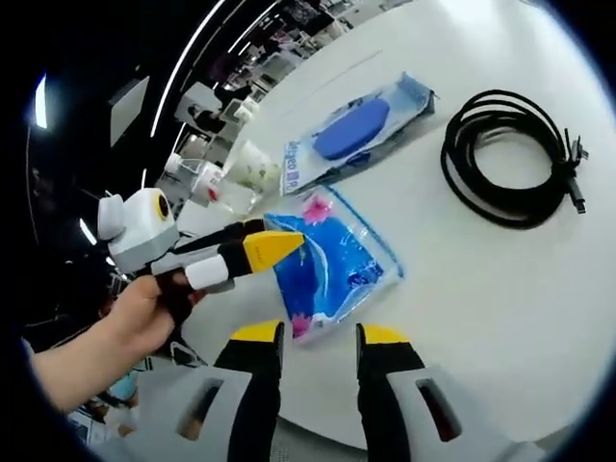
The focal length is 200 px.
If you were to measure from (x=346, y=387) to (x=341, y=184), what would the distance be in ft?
0.617

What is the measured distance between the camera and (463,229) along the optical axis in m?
0.108

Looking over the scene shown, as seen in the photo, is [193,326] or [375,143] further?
[193,326]

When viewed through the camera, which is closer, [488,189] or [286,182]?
[488,189]

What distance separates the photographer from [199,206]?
6.216 feet

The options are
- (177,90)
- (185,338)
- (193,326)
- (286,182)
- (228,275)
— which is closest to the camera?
(228,275)

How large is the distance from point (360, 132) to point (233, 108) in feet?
9.384

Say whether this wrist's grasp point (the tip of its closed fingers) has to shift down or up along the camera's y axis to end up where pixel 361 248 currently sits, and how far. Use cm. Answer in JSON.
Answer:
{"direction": "up", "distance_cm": 4.4}

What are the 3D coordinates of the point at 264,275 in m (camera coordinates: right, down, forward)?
(-0.067, 0.052, 0.244)

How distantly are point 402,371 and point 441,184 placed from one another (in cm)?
12.7

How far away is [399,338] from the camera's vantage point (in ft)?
0.295

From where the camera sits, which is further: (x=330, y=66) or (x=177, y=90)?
(x=177, y=90)

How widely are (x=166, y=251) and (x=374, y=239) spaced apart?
0.594ft

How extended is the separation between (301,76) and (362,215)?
69.0cm

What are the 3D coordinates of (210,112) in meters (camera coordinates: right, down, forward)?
(-1.767, -2.008, 2.551)

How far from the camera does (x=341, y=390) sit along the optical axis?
121mm

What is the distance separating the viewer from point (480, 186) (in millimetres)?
98

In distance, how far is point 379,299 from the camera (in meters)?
0.134

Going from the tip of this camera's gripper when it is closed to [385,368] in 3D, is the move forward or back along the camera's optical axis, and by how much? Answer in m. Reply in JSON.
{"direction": "back", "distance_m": 0.058}

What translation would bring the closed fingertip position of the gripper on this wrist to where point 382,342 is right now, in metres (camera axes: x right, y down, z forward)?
(0.021, -0.001, -0.038)

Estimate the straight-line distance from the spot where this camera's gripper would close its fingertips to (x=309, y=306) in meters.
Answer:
0.044

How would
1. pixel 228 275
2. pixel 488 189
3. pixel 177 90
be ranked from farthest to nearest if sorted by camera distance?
pixel 177 90 > pixel 228 275 > pixel 488 189

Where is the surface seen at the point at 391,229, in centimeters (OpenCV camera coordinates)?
(5.6, -0.4, 14.8)

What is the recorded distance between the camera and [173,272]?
5.28 inches

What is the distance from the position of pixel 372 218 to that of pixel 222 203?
0.870 ft

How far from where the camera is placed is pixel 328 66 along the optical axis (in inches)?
16.71

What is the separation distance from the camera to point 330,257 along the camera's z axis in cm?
17.0
